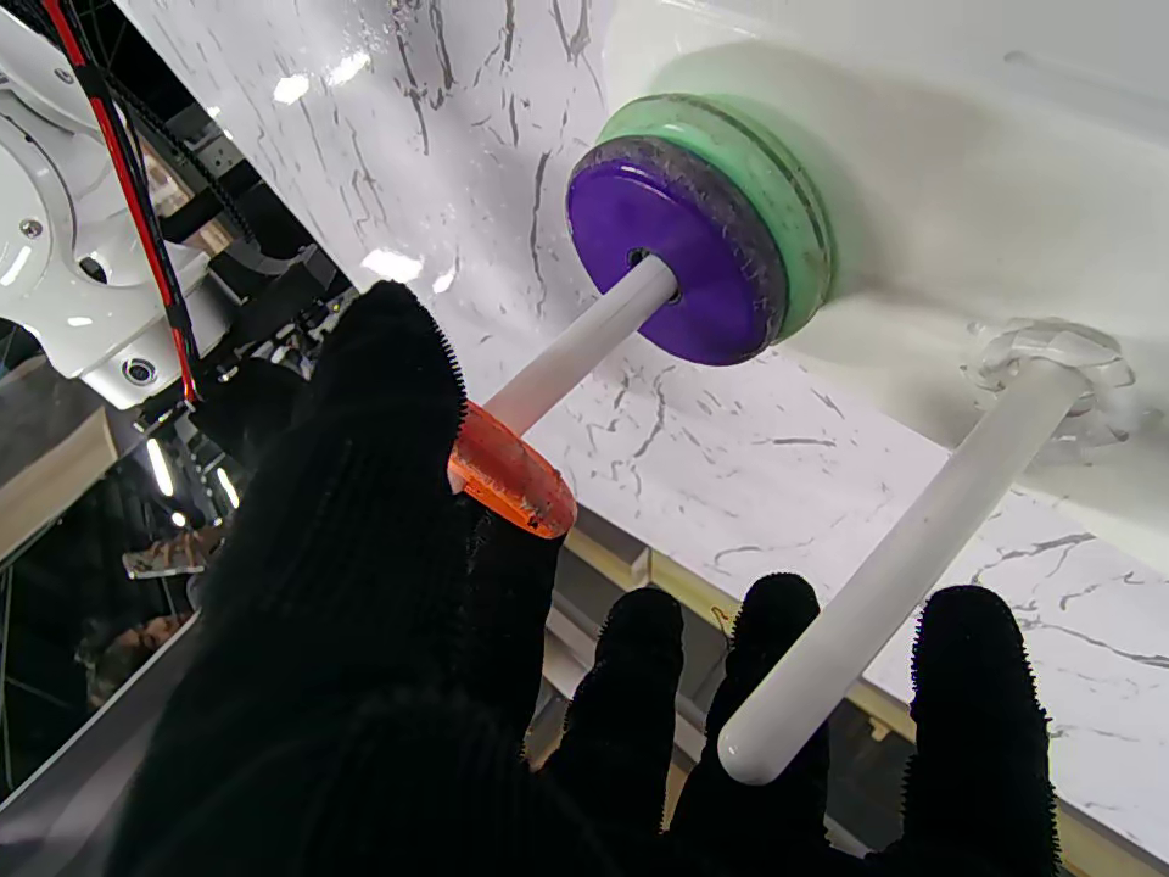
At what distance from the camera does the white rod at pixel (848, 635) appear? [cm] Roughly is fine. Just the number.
10

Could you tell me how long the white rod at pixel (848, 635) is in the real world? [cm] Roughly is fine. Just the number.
9

